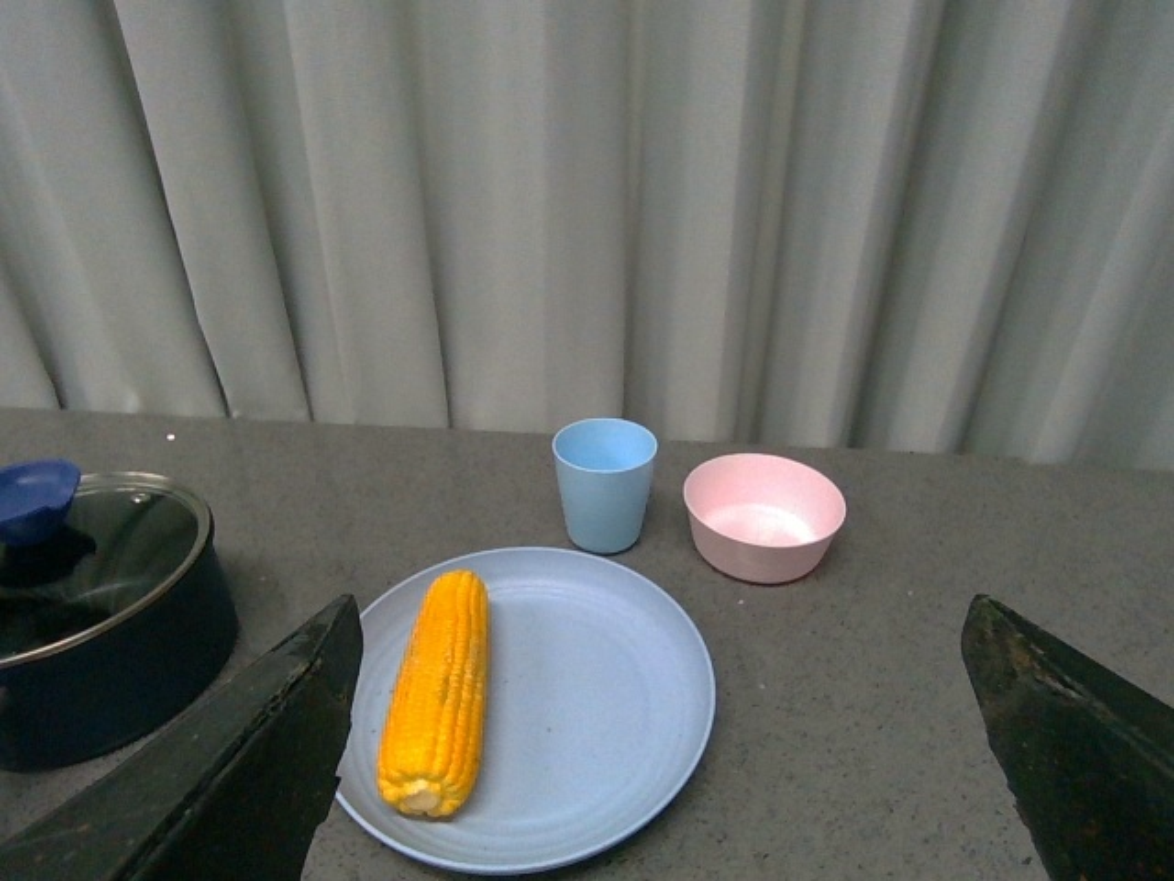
Suppose the gripper picks items starting from the bottom of the frame and working up. Which of the lid or the corn does it pick second?
[A] the lid [B] the corn
A
Suppose the picture is shown in a mirror. Does the lid then appear on the right?
[A] yes [B] no
A
With y growing downward, would a filter keeping objects whose y is smaller than the y of the corn keep the lid?
[A] no [B] yes
B
Taking x to grow rightward, would the offset dx = x_centre - x_object for the lid be positive or negative?
[A] positive [B] negative
A
